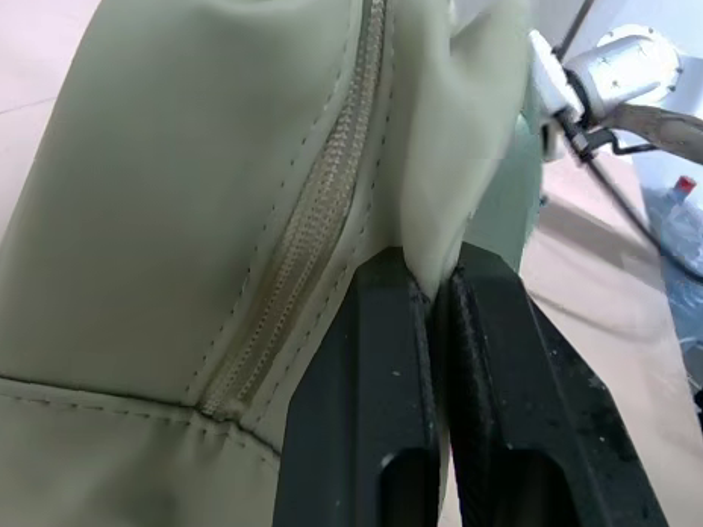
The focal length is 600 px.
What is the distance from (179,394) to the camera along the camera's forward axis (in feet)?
0.349

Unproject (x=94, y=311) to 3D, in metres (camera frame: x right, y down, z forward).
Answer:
(-0.040, 0.007, 0.095)

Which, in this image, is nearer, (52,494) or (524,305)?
(524,305)

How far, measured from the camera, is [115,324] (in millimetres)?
99

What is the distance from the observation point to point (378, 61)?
0.095 metres

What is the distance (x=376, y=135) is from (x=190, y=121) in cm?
2.9

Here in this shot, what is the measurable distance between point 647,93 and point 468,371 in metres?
0.383

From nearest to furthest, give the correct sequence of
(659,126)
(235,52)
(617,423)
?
(617,423) → (235,52) → (659,126)

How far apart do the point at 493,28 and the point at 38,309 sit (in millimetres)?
87

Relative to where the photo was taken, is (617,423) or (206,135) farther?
(206,135)

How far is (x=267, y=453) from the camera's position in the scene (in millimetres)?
103

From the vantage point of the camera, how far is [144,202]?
9.2 centimetres

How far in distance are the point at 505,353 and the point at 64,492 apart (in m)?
0.088

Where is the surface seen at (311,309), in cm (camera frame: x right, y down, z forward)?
(-0.6, 0.8, 10.0)

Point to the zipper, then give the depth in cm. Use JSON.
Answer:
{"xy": [317, 200], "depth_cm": 9.6}

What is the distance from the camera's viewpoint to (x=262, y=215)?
0.318 ft

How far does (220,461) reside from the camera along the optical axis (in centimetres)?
10.6

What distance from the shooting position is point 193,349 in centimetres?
10.4
